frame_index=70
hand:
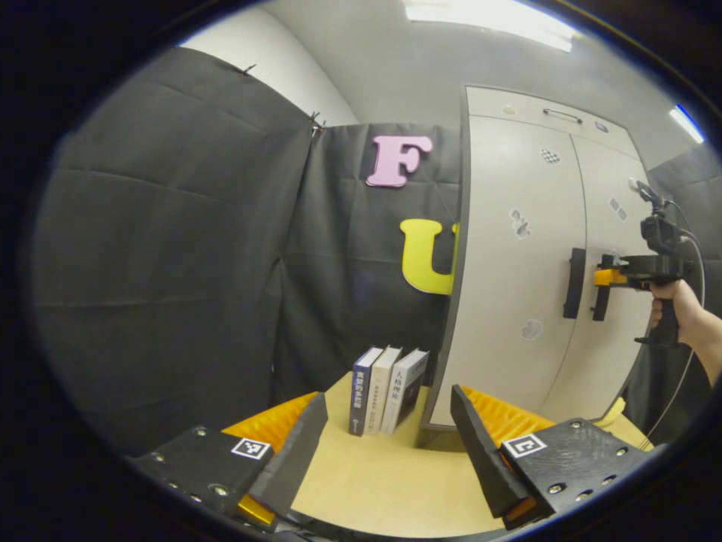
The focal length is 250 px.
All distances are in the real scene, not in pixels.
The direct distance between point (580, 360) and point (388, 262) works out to 77cm.
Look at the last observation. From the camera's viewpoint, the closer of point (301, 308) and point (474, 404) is point (474, 404).
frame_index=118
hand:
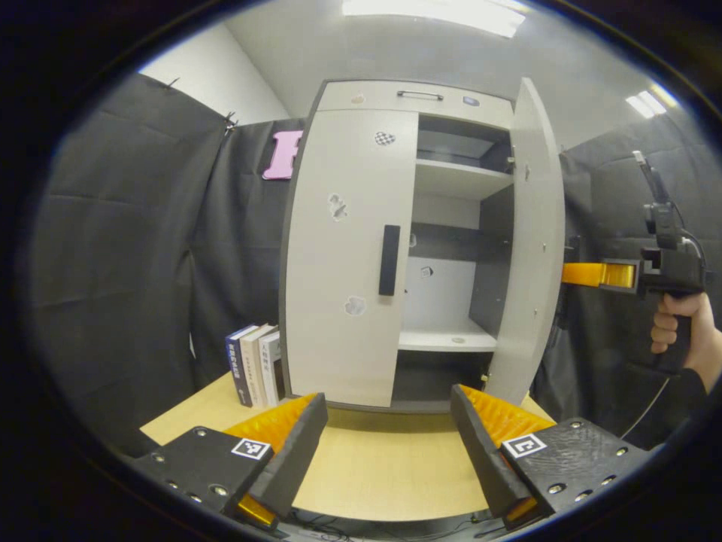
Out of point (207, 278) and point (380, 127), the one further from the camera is point (207, 278).
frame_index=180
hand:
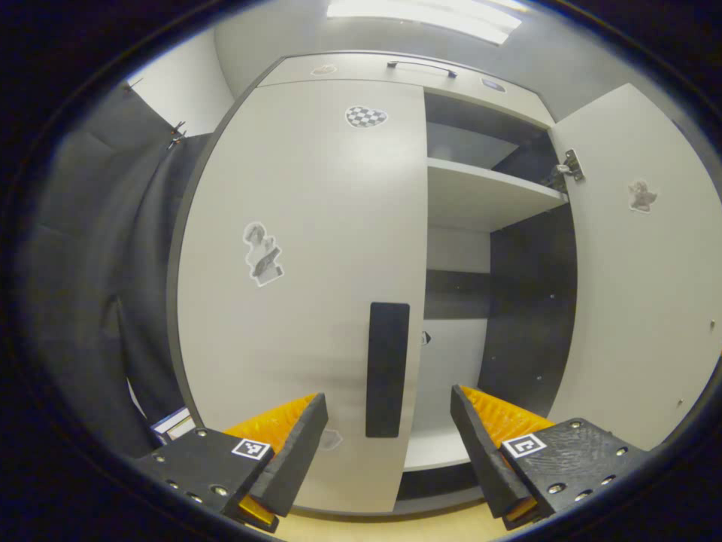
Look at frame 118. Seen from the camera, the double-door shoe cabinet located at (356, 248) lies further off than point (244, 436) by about 41cm.
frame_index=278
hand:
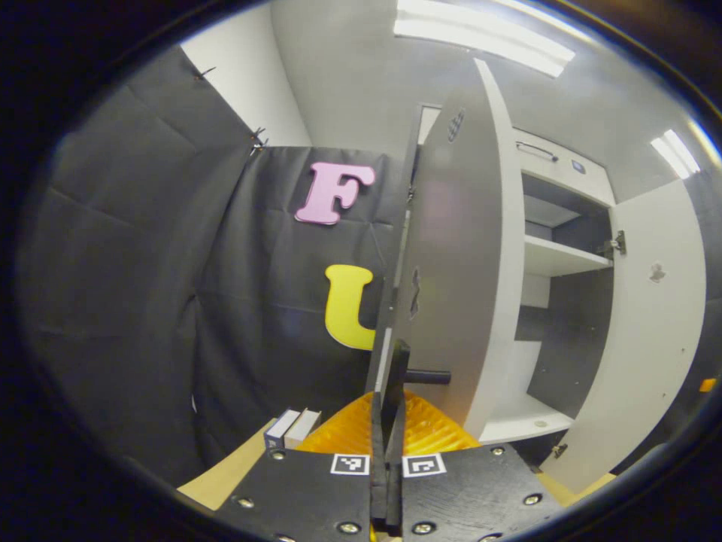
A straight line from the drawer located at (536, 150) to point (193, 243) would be 105cm long.
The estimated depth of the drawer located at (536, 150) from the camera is 35cm.
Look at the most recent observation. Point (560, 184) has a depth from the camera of 34cm.
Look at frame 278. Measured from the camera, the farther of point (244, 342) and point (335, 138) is point (335, 138).
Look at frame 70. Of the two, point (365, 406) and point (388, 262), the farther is point (388, 262).
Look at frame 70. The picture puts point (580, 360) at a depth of 31cm.
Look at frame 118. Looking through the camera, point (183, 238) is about 84cm away.
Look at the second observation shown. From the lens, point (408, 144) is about 46cm away.
